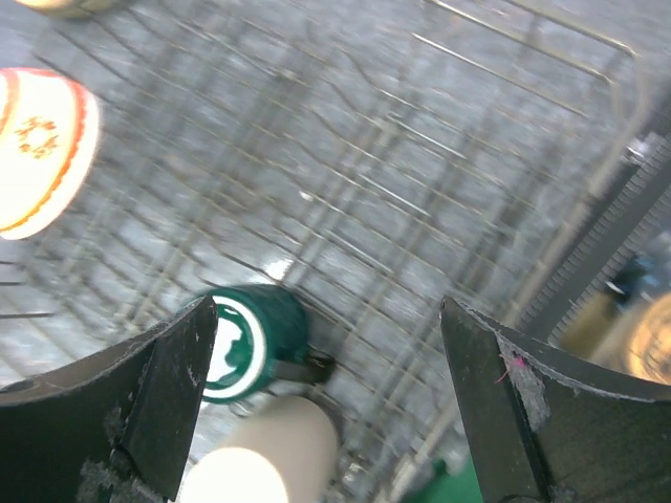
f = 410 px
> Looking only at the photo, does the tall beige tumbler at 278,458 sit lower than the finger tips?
Yes.
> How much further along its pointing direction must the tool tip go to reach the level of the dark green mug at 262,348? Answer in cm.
Roughly 5.0cm ahead of the tips.
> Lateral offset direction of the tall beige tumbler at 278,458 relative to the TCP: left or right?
That's left.
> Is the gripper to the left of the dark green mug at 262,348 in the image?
no
